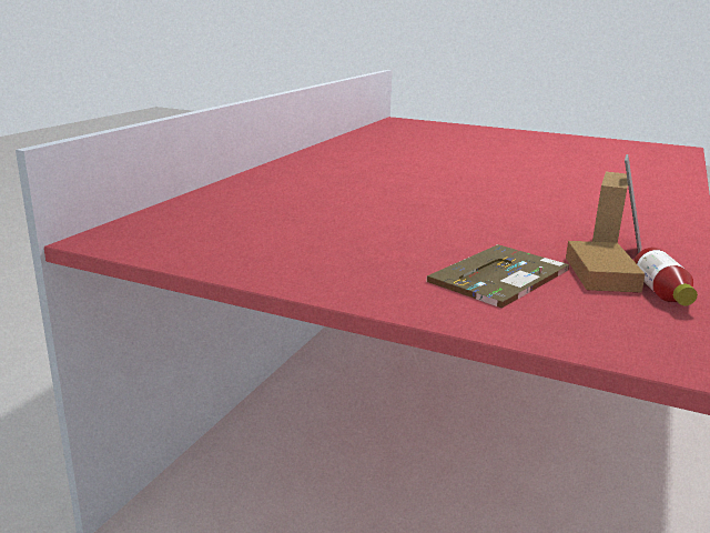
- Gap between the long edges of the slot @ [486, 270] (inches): 1.2 in
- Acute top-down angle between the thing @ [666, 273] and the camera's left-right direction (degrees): 90°
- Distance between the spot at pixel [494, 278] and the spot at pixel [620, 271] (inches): 7.8 in
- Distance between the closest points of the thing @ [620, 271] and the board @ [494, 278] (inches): 0.4 in
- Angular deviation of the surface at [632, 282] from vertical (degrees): 0°
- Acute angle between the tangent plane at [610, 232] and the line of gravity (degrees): 0°
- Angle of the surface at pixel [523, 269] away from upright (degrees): 90°
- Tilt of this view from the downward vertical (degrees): 68°
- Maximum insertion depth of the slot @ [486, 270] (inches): 0.2 in
